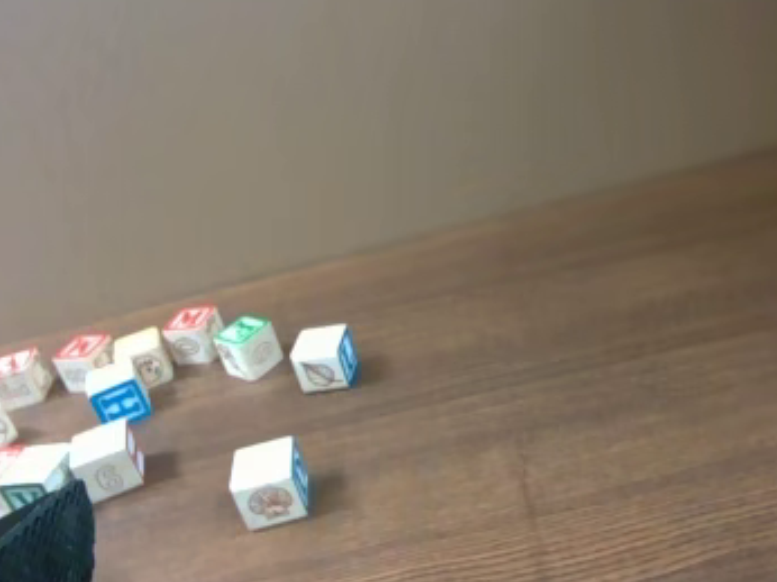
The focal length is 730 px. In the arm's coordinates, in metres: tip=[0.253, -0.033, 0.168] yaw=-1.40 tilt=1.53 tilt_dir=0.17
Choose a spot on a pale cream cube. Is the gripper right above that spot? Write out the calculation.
Pale cream cube: pixel (108, 466)
Going straight down, the gripper lands: below the picture
Error right in the picture ≈ -0.222 m
Error up in the picture ≈ 0.235 m
Picture right, in the arm's axes = (cos(yaw), sin(yaw)) = (cos(-1.40), sin(-1.40)) = (0.170, -0.985)
Picture up, in the arm's axes = (-sin(yaw), cos(yaw)) = (0.985, 0.170)
Move = error right · picture right + error up · picture up = -0.222 · (0.170, -0.985) + 0.235 · (0.985, 0.170) = (0.194, 0.259) m
New position = tip + move = (0.253, -0.033) + (0.194, 0.259) = (0.447, 0.226) m
Length of the move = √(0.194² + 0.259²) = 0.324 m
Lined up (within 0.02 m)? 0.324 ≥ 0.02, so no
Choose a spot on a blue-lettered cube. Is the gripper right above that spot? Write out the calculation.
Blue-lettered cube: pixel (324, 353)
Going straight down, the gripper lands: below the picture
Error right in the picture ≈ -0.107 m
Error up in the picture ≈ 0.302 m
Picture right, in the arm's axes = (cos(yaw), sin(yaw)) = (cos(-1.40), sin(-1.40)) = (0.170, -0.985)
Picture up, in the arm's axes = (-sin(yaw), cos(yaw)) = (0.985, 0.170)
Move = error right · picture right + error up · picture up = -0.107 · (0.170, -0.985) + 0.302 · (0.985, 0.170) = (0.279, 0.157) m
New position = tip + move = (0.253, -0.033) + (0.279, 0.157) = (0.532, 0.124) m
Length of the move = √(0.279² + 0.157²) = 0.320 m
Lined up (within 0.02 m)? 0.320 ≥ 0.02, so no
